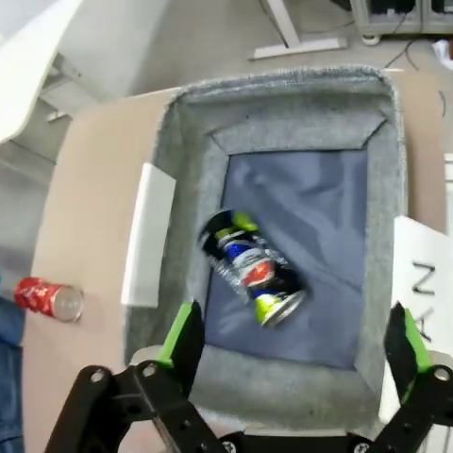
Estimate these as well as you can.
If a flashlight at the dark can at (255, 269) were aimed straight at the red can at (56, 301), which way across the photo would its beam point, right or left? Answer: left
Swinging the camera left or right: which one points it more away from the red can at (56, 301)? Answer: right
